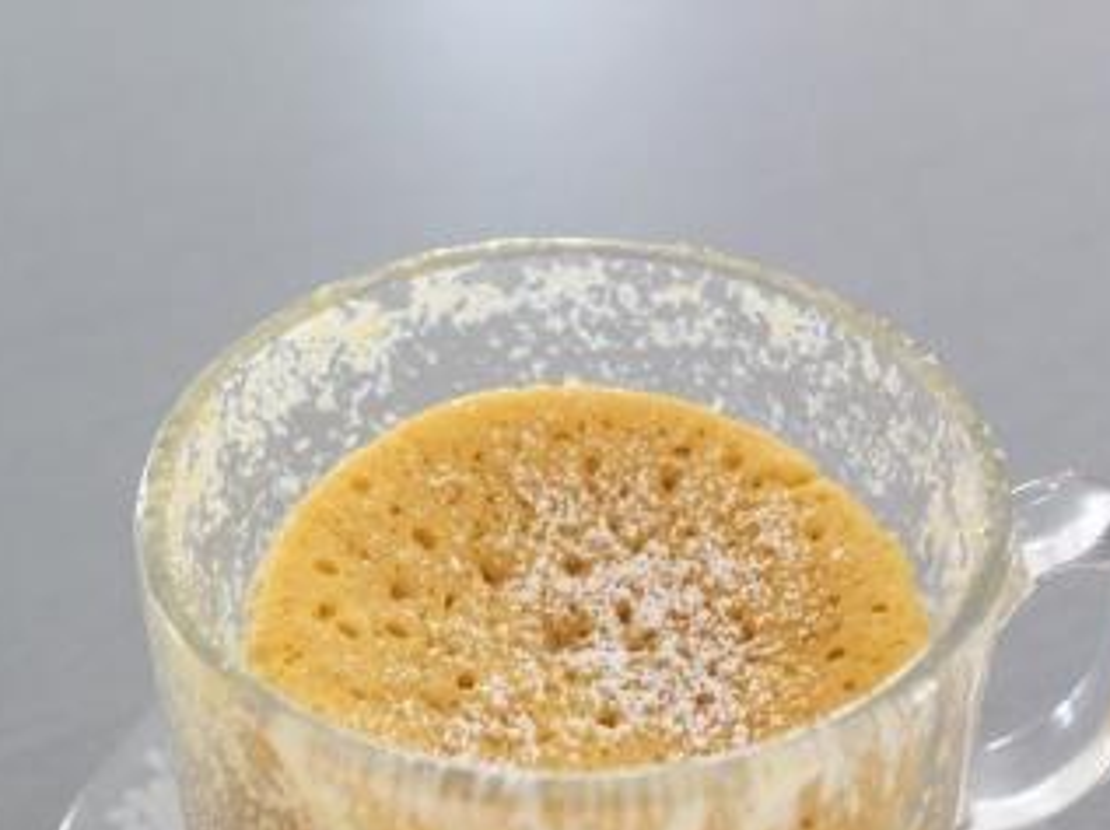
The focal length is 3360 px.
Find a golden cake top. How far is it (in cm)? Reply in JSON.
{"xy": [579, 586], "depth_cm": 37.3}
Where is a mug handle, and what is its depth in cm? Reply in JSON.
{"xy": [1108, 681], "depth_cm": 37.5}
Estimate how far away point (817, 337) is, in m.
0.39
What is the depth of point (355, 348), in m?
0.40
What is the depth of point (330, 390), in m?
0.40
